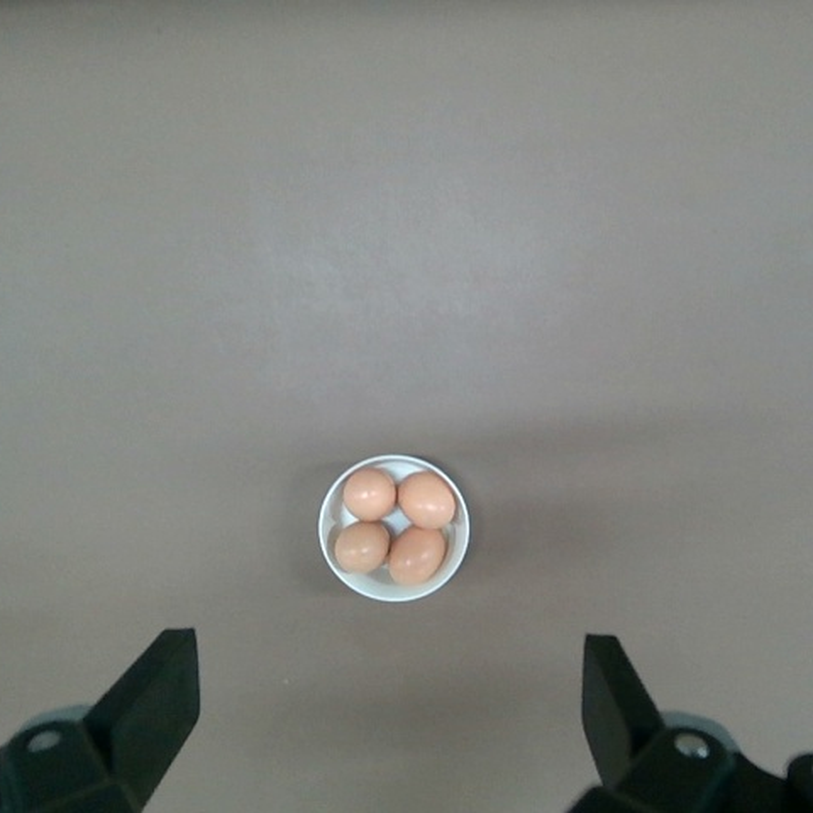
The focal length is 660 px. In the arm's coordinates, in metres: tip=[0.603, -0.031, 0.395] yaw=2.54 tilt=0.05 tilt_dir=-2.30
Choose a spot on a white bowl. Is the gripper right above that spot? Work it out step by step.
White bowl: pixel (376, 585)
Going straight down, the gripper lands at: (420, 446)
Error right in the picture ≈ -0.036 m
Error up in the picture ≈ -0.108 m
Picture right, in the arm's axes = (cos(yaw), sin(yaw)) = (cos(2.54), sin(2.54)) = (-0.824, 0.566)
Picture up, in the arm's axes = (-sin(yaw), cos(yaw)) = (-0.566, -0.824)
Move = error right × picture right + error up × picture up = -0.036 × (-0.824, 0.566) + (-0.108) × (-0.566, -0.824) = (0.091, 0.069) m
New position = tip + move = (0.603, -0.031) + (0.091, 0.069) = (0.694, 0.038) m
Length of the move = √(0.091² + 0.069²) = 0.114 m
Lined up (within 0.02 m)? 0.114 ≥ 0.02, so no
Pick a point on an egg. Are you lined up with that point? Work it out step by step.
Egg: pixel (419, 551)
Going straight down, the gripper lands at: (420, 446)
Error right in the picture ≈ -0.001 m
Error up in the picture ≈ -0.077 m
Picture right, in the arm's axes = (cos(yaw), sin(yaw)) = (cos(2.54), sin(2.54)) = (-0.824, 0.566)
Picture up, in the arm's axes = (-sin(yaw), cos(yaw)) = (-0.566, -0.824)
Move = error right × picture right + error up × picture up = -0.001 × (-0.824, 0.566) + (-0.077) × (-0.566, -0.824) = (0.044, 0.063) m
New position = tip + move = (0.603, -0.031) + (0.044, 0.063) = (0.647, 0.032) m
Length of the move = √(0.044² + 0.063²) = 0.077 m
Lined up (within 0.02 m)? 0.077 ≥ 0.02, so no
